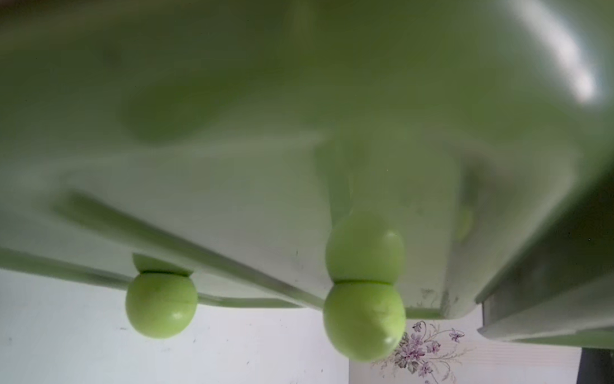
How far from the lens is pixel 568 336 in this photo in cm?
10.5

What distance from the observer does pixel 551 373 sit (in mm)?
606

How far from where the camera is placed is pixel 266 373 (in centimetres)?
29.9

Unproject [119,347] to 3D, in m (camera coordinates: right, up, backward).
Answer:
(-0.083, -0.065, -0.160)

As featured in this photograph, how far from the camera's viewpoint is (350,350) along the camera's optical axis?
0.10m

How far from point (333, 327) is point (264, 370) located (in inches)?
8.84

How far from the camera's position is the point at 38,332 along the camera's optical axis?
0.13 meters

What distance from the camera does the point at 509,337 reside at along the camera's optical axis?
11.1 centimetres

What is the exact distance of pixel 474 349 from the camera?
64.5 cm

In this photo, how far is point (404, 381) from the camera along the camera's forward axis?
0.65 meters

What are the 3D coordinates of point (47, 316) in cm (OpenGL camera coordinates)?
(-9.3, -4.2, -13.2)

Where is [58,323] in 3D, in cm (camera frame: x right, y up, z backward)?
(-9.2, -4.6, -13.6)

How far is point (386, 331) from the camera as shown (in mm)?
97

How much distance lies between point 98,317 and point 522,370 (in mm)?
696

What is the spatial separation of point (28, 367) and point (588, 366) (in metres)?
0.26
